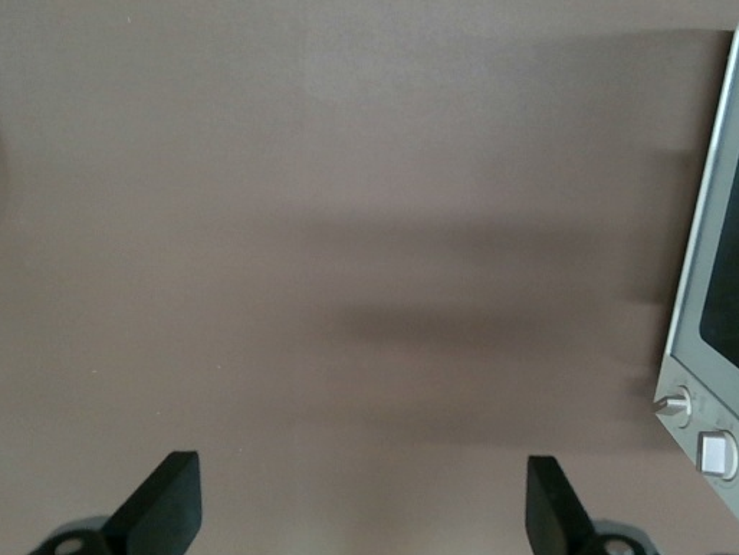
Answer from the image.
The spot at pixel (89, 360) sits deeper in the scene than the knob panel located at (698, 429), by 0.162m.
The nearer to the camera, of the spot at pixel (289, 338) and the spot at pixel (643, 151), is the spot at pixel (643, 151).
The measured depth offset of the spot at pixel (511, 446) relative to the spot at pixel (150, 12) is 0.084m.
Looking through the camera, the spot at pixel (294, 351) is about 0.580m away.
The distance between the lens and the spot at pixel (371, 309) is 0.560m.
